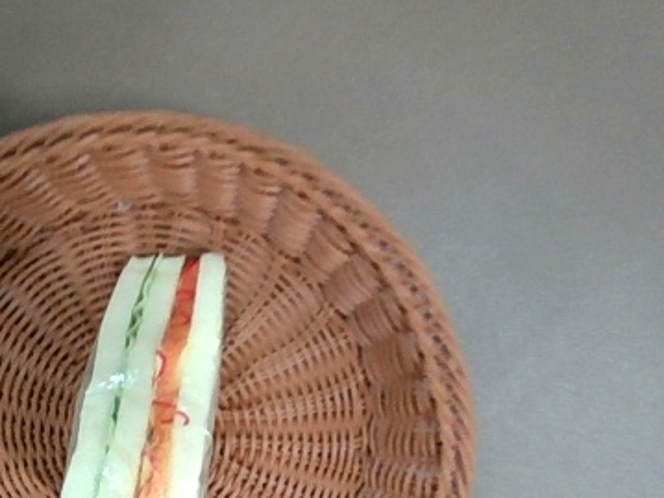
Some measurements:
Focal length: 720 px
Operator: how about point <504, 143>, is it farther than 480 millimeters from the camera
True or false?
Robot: false
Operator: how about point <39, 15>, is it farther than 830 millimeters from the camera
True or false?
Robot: false
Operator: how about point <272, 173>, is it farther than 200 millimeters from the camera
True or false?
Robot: true
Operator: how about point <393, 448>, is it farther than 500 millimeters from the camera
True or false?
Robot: false
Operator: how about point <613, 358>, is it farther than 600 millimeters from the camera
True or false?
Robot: false
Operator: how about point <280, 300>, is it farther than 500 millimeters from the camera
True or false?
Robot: false
